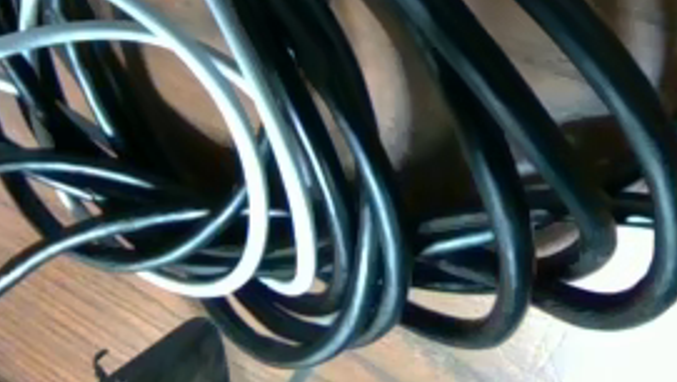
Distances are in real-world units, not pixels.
So how far is the spot at <133, 116> from the spot at <136, 56>?
Approximately 1.2 centimeters
The spot at <198, 56> vs the spot at <133, 116>: is the first one farther from the camera?
No
Which is the more faraway one, the spot at <133, 340> or the spot at <53, 161>?
The spot at <133, 340>
Need the farther of the spot at <365, 186> and the spot at <136, 56> from the camera.
The spot at <136, 56>
The spot at <166, 151> — depth?
Approximately 17.6 centimeters
